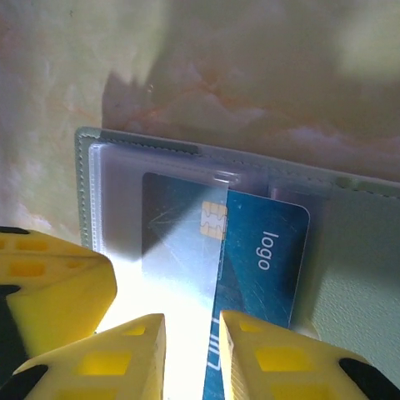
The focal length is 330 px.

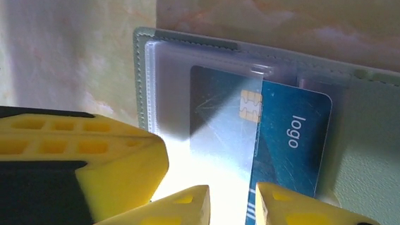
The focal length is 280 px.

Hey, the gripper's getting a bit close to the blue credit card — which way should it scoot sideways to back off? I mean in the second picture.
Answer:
Left
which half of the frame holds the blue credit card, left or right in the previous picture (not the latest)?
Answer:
Right
